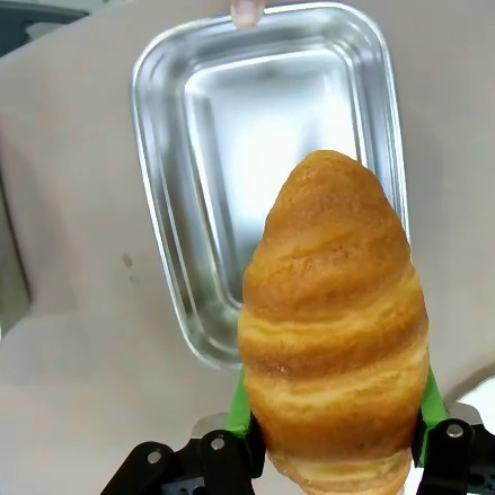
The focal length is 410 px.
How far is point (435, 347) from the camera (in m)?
0.288
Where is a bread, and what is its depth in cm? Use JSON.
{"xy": [334, 323], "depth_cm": 10.4}
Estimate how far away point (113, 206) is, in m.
0.250
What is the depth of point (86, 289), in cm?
27.1
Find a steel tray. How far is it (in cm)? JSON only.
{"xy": [233, 104], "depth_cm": 22.7}
